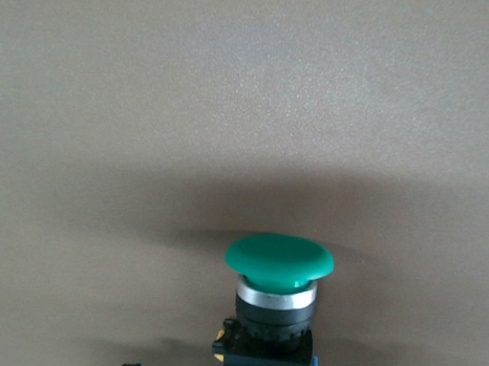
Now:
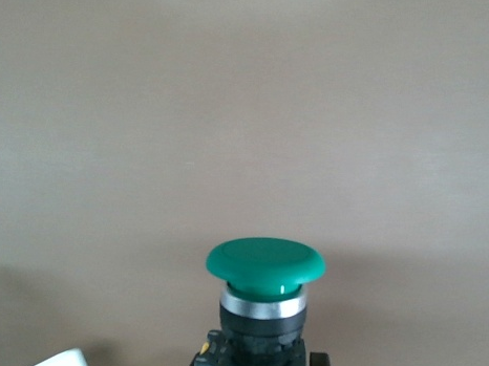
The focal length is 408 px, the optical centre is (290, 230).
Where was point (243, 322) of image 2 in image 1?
moved
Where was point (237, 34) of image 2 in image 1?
out of view
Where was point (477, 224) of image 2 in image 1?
[187, 1]
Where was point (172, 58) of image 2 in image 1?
out of view
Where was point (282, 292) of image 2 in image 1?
moved
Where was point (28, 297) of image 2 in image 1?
out of view
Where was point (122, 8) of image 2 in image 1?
out of view
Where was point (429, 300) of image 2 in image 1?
[80, 182]
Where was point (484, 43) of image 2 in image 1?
out of view
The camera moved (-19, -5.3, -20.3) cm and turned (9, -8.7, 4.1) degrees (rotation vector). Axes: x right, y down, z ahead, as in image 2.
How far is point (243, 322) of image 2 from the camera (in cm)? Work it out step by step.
In image 1: it moved, so can't triangulate
Depth ~ 13.0 cm
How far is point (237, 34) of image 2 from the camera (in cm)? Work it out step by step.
In image 1: out of view, so can't triangulate
Depth ~ 40.2 cm
